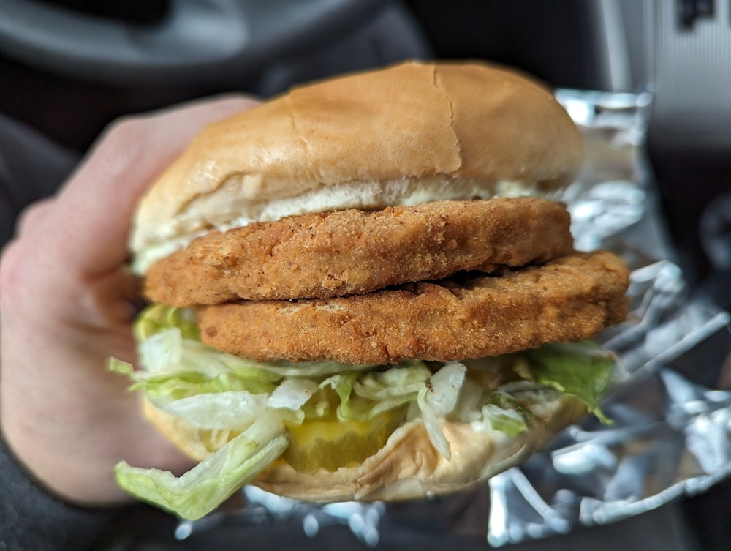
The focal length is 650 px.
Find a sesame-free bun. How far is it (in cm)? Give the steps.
Position in the image: (365, 150)
Edges: (149, 190), (562, 110)
Size in the image = sqrt((562 - 149)^2 + (190 - 110)^2) = 421 px
Physical size: about 9.5 cm
Depth = focal length * physical size / size in the image = 650 * 9.5 / 421 = 14.7 cm
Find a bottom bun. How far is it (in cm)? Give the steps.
Position in the image: (396, 458)
Edges: (166, 436), (582, 414)
Size in the image = sqrt((582 - 166)^2 + (436 - 414)^2) = 417 px
Physical size: about 9.9 cm
Depth = focal length * physical size / size in the image = 650 * 9.9 / 417 = 15.4 cm
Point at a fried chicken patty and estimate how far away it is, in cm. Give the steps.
Position in the image: (431, 315)
Edges: (203, 339), (624, 292)
Size in the image = sqrt((624 - 203)^2 + (339 - 292)^2) = 424 px
Physical size: about 9.4 cm
Depth = focal length * physical size / size in the image = 650 * 9.4 / 424 = 14.4 cm
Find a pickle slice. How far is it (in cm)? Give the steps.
Position in the image: (338, 440)
Edges: (283, 455), (400, 421)
Size in the image = sqrt((400 - 283)^2 + (455 - 421)^2) = 122 px
Physical size: about 2.9 cm
Depth = focal length * physical size / size in the image = 650 * 2.9 / 122 = 15.5 cm
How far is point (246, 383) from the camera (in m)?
0.16
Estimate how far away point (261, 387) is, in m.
0.16
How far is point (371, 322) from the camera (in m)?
0.14
